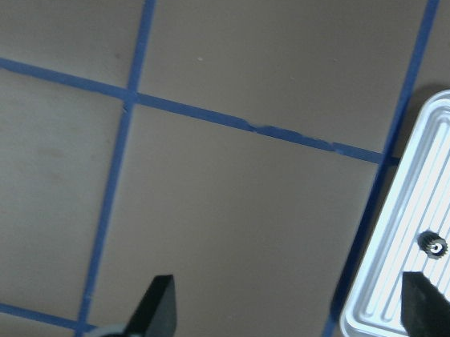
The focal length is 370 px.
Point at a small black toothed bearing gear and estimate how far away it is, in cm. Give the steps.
Pixel: (430, 242)
Edge pixels: (421, 233), (443, 254)
Size in pixels = √((443 − 421)² + (254 − 233)²) = 30 px
Actual size ≈ 2.7 cm
Depth = focal length × actual size / size in pixels = 370 × 2.7 / 30 = 33.3 cm
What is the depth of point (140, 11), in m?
0.32
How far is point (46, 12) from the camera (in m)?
0.33
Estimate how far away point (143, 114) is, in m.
0.34
